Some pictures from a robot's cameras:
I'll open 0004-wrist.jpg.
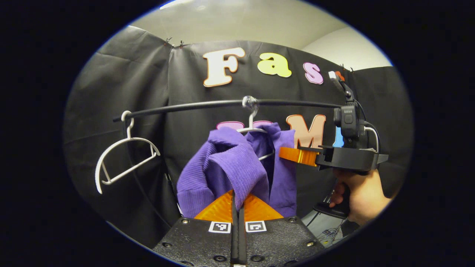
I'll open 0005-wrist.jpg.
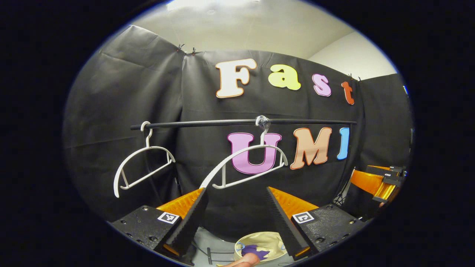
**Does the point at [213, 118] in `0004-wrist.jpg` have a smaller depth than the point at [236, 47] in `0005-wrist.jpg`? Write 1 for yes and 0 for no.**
1

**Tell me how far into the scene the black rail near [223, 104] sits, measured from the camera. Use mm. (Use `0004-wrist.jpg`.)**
273 mm

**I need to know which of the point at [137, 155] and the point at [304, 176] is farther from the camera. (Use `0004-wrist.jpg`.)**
the point at [304, 176]

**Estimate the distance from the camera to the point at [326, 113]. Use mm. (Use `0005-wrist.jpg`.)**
636 mm

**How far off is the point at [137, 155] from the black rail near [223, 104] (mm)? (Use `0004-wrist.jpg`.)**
460 mm

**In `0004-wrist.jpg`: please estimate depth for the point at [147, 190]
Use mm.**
398 mm

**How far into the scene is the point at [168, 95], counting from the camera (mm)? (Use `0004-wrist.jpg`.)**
592 mm

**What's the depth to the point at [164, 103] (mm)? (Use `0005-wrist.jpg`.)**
550 mm

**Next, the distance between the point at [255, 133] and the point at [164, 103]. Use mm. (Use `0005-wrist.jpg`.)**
551 mm

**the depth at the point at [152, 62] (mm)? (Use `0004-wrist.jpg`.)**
413 mm

